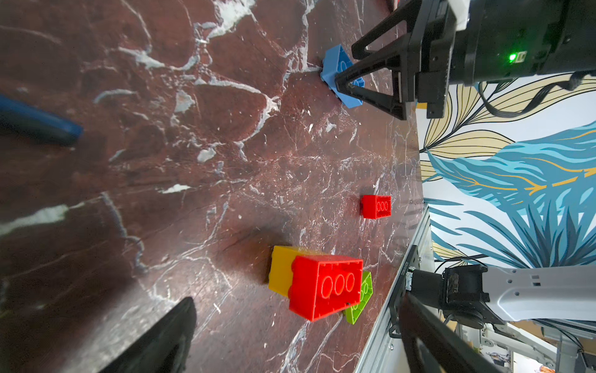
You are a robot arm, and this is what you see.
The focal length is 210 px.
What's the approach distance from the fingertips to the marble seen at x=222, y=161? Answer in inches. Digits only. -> 3.0
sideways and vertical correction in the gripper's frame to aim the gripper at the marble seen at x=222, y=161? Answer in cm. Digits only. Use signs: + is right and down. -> -5.3, -3.6
